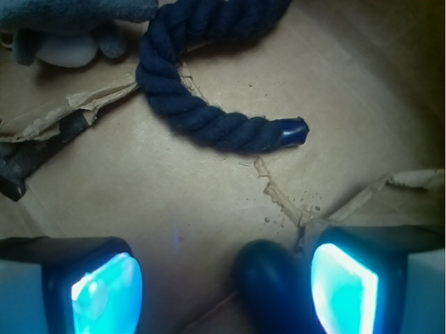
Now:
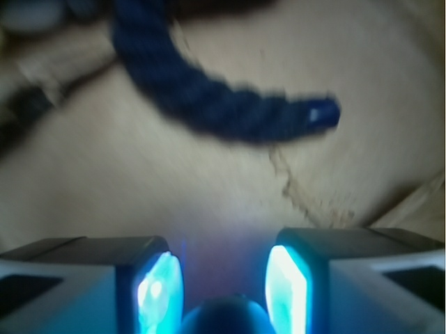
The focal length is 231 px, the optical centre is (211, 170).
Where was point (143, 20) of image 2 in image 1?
[160, 64]
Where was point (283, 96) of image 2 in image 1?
[263, 119]
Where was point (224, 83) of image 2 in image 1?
[218, 110]
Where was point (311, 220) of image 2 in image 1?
[285, 213]
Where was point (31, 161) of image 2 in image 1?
[70, 166]
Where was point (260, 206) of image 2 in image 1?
[247, 202]
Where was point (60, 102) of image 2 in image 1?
[94, 122]
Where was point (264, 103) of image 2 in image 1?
[248, 125]
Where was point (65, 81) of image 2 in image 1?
[99, 106]
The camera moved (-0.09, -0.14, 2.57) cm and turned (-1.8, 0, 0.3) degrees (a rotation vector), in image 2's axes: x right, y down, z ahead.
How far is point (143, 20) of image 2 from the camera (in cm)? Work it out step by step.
Match in image 1: (160, 64)
Lens distortion: too large to triangulate
Depth by eye ≈ 6.6 cm
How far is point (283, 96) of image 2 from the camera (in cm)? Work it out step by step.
Match in image 1: (263, 119)
Lens distortion: small
With the camera's turn undone = (263, 119) rotated by (1.8, 0, -0.3) degrees = (263, 111)
Shift in x = 263 - 283 = -20 px
Pixels from centre = 263 - 211 = 52 px
Depth = (focal length * move right - pixels from centre * move ahead) / shift = (231 * (-0.09) - 52 * 2.57) / (-20) = (-20.79 - 133.64) / (-20) = -154.43 / (-20) = 7.7 cm
